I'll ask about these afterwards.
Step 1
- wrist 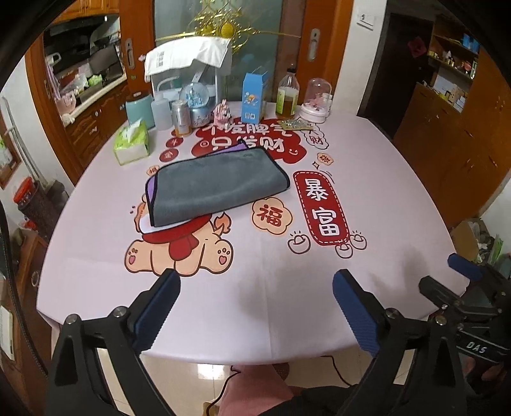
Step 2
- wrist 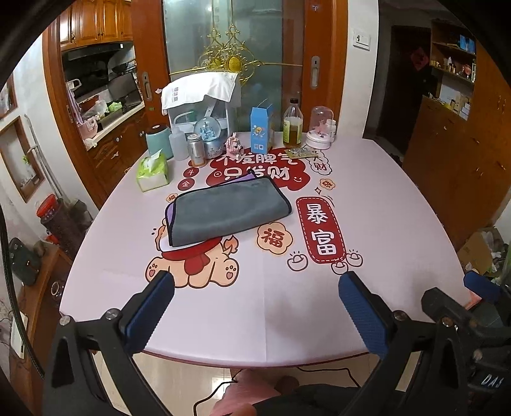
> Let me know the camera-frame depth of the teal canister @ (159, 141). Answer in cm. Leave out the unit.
64.4
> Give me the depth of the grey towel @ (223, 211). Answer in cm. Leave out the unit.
48.8
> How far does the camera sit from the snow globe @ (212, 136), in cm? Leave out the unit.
65.6
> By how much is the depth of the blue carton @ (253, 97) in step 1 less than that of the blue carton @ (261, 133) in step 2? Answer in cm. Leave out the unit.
11.1
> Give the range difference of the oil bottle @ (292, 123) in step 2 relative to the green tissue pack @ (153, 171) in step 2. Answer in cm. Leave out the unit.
10.7
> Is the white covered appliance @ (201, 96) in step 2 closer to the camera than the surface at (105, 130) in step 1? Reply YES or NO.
YES
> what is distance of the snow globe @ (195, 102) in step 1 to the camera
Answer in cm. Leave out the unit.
53.4
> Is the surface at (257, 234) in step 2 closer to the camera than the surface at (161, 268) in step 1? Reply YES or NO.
NO
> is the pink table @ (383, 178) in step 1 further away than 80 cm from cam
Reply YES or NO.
NO
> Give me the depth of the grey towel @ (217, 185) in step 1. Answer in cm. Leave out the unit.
41.4
